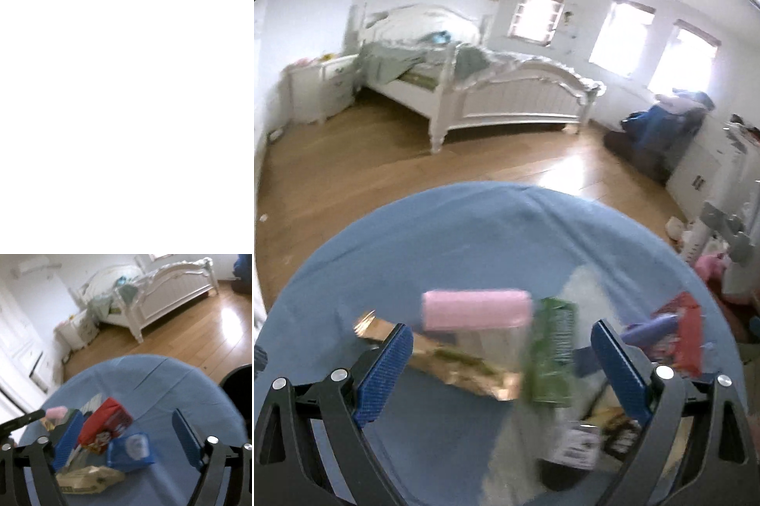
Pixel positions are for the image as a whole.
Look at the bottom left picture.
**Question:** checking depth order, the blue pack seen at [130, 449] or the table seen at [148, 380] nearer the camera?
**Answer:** the blue pack

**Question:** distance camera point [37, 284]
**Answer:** 72.7 in

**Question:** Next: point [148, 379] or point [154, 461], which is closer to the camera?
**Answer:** point [154, 461]

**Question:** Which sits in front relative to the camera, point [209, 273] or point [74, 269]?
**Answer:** point [209, 273]

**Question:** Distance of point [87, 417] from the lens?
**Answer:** 11.0 in

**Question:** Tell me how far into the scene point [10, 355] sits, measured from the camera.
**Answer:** 32.4 in

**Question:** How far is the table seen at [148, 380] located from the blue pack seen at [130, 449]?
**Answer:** 5.6 in

